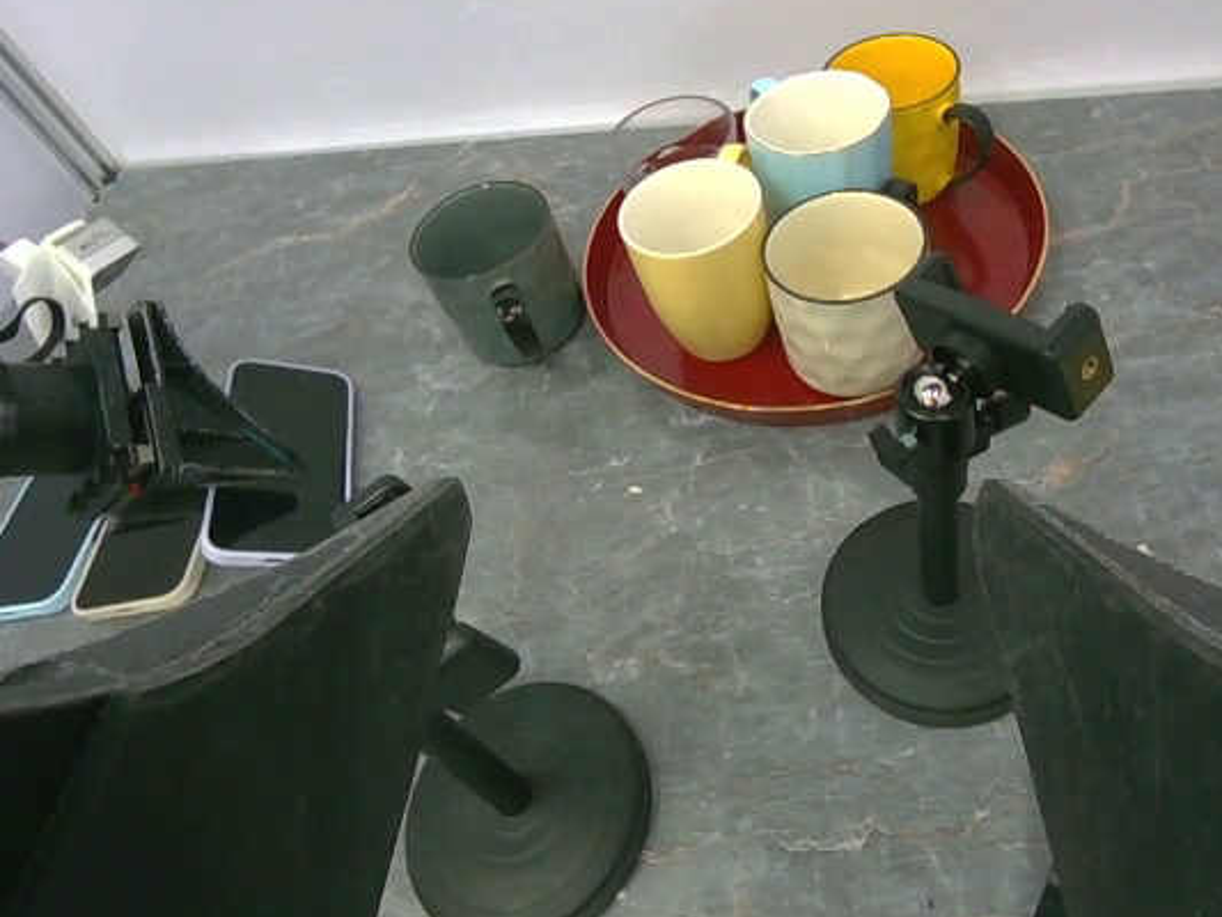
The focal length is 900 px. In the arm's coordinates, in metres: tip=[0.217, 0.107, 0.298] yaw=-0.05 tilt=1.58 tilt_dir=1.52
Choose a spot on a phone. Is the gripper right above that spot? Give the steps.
Phone: at (271, 523)
Where the gripper would land: (866, 880)
Error right in the picture ≈ -0.317 m
Error up in the picture ≈ 0.190 m
Picture right, in the arm's axes = (cos(yaw), sin(yaw)) = (cos(-0.05), sin(-0.05)) = (0.999, -0.050)
Picture up, in the arm's axes = (-sin(yaw), cos(yaw)) = (0.050, 0.999)
Move = error right × picture right + error up × picture up = -0.317 × (0.999, -0.050) + 0.190 × (0.050, 0.999) = (-0.307, 0.206) m
Target = tip + move = (0.217, 0.107) + (-0.307, 0.206) = (-0.090, 0.313) m
Length of the move = √((-0.307)² + 0.206²) = 0.370 m
Lined up (within 0.02 m)? 0.370 ≥ 0.02, so no
